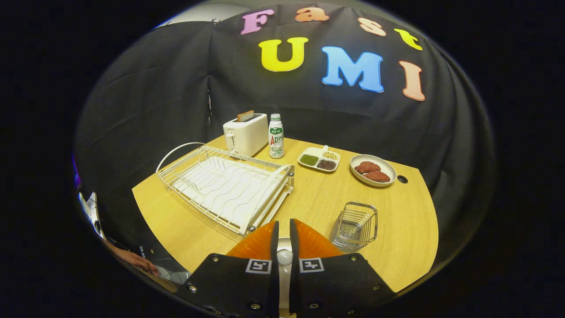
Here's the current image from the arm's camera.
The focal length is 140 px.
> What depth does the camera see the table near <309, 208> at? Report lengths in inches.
About 14.4in
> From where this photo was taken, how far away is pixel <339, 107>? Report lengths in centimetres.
About 69.1cm
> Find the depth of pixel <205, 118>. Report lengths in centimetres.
About 93.1cm
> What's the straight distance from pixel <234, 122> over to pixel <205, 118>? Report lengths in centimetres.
About 60.6cm
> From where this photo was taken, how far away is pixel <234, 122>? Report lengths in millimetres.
About 537mm
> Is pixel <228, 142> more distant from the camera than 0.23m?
Yep
